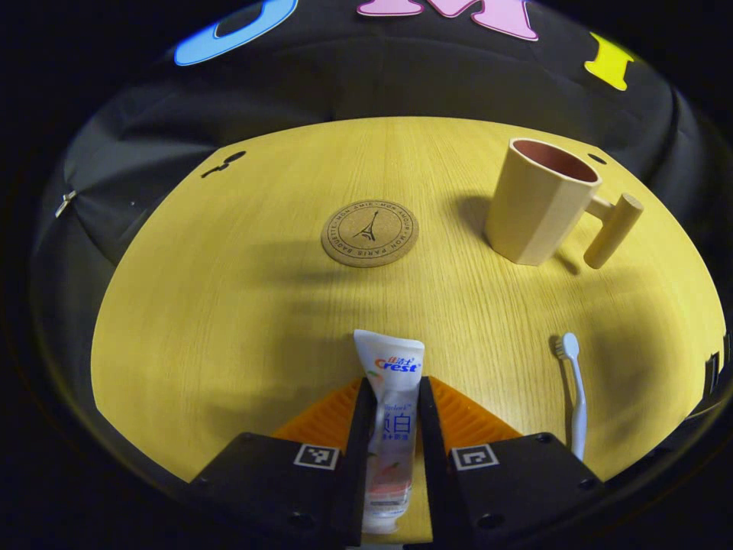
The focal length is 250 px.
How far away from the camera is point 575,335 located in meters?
0.142

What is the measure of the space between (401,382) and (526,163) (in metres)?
0.173

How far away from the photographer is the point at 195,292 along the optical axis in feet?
0.703

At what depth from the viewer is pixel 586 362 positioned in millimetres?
126

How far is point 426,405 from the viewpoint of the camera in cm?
10.3

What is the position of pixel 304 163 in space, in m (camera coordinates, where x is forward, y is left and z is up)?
(0.342, 0.102, 0.199)

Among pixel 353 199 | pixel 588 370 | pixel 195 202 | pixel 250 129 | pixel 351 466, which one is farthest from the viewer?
pixel 250 129

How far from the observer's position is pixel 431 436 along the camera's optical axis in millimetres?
77

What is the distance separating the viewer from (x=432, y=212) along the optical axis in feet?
0.789

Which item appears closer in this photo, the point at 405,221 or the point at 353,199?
the point at 405,221

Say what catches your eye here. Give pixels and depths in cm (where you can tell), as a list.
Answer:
- cork coaster (370, 233): 23.0 cm
- empty cup (540, 200): 13.0 cm
- toothbrush (579, 421)
- toothpaste tube (392, 397): 11.4 cm

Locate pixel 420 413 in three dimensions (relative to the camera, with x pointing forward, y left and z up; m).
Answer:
(0.099, -0.024, -0.076)

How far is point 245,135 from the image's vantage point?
0.476 m

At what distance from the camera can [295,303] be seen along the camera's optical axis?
0.194 meters

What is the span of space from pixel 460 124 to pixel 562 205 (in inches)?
16.89

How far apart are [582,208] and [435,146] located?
29.1 cm

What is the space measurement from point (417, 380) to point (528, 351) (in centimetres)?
9.5
